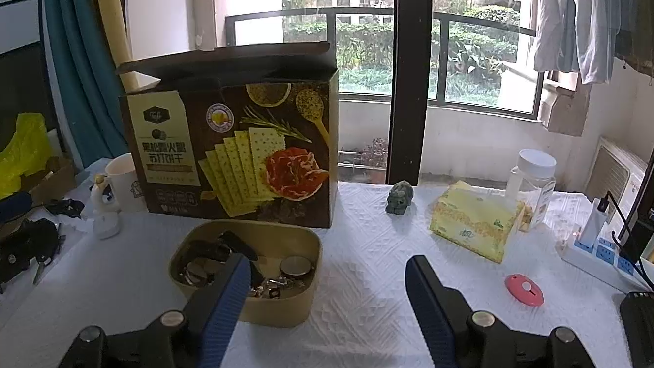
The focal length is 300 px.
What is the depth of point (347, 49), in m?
1.961
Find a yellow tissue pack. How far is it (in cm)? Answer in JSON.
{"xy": [474, 224], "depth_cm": 37.0}
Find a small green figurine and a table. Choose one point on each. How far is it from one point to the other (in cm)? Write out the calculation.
Small green figurine: at (400, 198), depth ≈ 45.9 cm
Table: at (346, 367), depth ≈ 25.0 cm
Gap in the image plane ≈ 18.0 cm
Depth gap = 45.9 − 25.0 = 20.9 cm
Distance = √(gap in the image plane² + depth gap²) = √(18.0² + 20.9²) = 27.6 cm
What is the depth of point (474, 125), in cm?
184.1
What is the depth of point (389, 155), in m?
0.668
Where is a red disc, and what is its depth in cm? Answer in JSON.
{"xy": [524, 289], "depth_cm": 29.0}
